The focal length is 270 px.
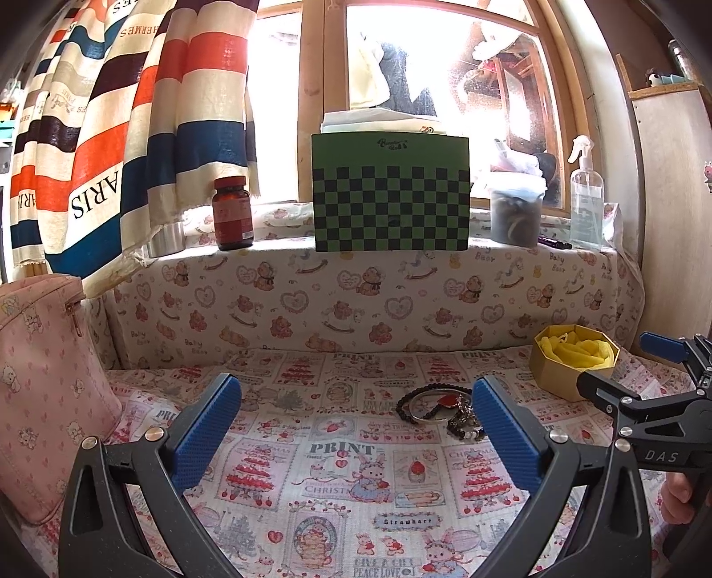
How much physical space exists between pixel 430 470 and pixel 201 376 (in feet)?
1.030

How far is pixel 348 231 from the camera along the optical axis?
28.8 cm

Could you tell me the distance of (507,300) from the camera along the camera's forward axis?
1.094 feet

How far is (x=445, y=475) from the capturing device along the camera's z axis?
0.547ft

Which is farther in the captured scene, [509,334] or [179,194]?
[509,334]

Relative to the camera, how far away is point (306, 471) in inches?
6.83

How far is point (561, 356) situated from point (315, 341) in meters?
0.335

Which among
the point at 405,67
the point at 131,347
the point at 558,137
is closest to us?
the point at 131,347

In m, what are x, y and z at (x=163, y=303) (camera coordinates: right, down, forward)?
(-0.293, 0.009, 0.346)

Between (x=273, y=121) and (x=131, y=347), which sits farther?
(x=273, y=121)

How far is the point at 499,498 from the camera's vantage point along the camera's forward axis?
0.136 metres

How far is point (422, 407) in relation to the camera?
0.252 metres

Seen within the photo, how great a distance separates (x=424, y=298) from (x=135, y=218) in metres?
0.377

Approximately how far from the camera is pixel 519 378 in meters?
0.275

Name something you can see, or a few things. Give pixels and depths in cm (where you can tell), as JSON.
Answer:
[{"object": "striped curtain", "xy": [134, 111]}, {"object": "green checkered box", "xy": [391, 196], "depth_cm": 27.2}]

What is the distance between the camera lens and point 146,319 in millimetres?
358

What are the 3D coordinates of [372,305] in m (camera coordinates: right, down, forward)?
(0.023, 0.010, 0.343)

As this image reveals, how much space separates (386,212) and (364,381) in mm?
187
